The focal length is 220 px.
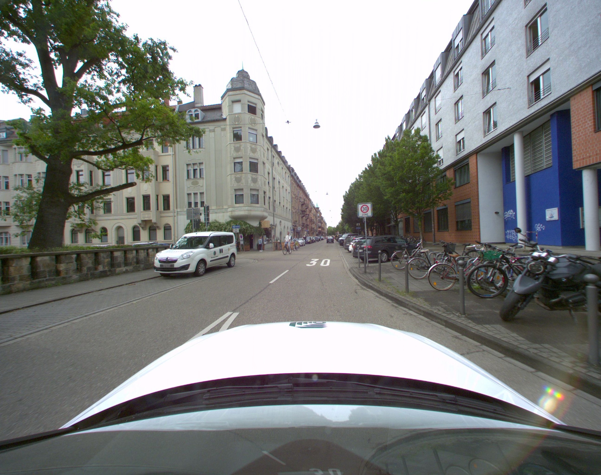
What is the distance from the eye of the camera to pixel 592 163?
956cm

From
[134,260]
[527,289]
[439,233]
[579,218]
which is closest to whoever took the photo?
[527,289]

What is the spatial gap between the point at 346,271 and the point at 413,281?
3.32 metres

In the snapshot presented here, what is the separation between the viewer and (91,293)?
657cm

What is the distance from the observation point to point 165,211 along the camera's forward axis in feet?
91.9

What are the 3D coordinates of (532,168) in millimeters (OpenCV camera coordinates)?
(13706, -3989, 13525)

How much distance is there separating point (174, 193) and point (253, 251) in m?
12.4

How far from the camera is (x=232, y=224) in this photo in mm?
25807

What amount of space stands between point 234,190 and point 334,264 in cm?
1835

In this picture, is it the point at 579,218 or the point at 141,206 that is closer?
the point at 579,218

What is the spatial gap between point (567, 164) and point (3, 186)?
5789 cm

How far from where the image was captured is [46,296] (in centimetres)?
616

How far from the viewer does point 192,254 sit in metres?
8.91

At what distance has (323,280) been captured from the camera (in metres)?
7.87

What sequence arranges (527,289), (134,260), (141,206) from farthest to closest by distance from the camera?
(141,206) > (134,260) > (527,289)

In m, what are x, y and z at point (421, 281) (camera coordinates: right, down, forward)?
(3.43, 1.31, 6.61)

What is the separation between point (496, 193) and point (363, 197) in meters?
17.2

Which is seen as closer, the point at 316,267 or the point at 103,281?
the point at 103,281

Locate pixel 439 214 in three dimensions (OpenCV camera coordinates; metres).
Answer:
(14.10, -2.26, 23.61)

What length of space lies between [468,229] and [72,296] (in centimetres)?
2354

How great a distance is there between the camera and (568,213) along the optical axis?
11.2 m

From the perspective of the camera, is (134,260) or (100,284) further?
(134,260)

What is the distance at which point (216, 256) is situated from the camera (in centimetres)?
1026
